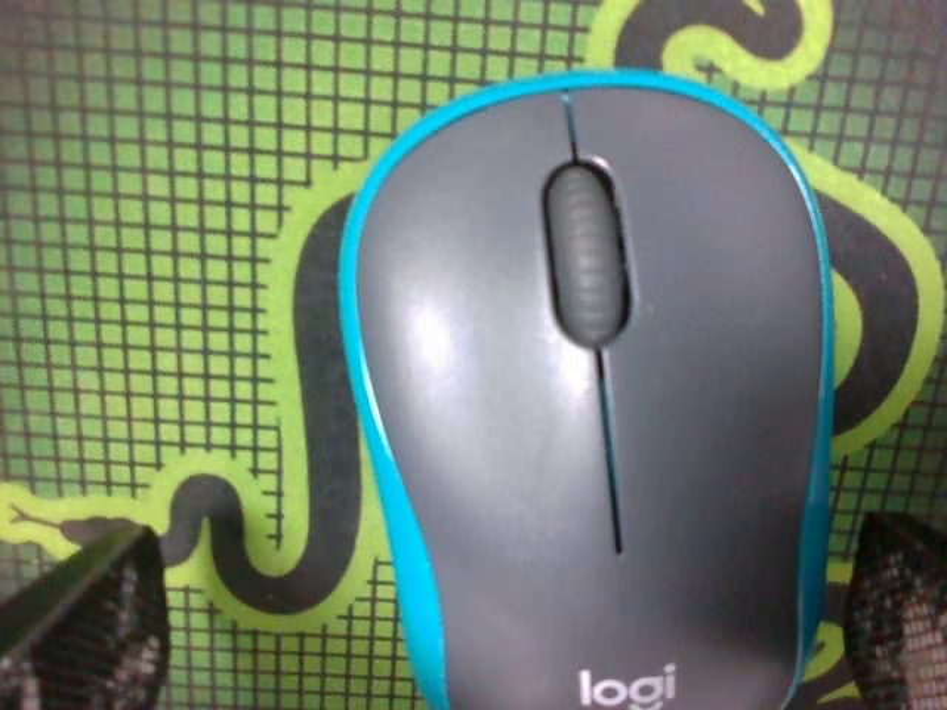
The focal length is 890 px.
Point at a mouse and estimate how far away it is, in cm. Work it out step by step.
Position in the image: (594, 398)
Endpoints: (354, 390), (832, 390)
Apparent size = 832 - 354 = 478 px
True size ~ 5.5 cm
Distance = focal length * true size / apparent size = 890 * 5.5 / 478 = 10.2 cm
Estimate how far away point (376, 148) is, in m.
0.122
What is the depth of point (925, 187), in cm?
12.8
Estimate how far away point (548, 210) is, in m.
0.102
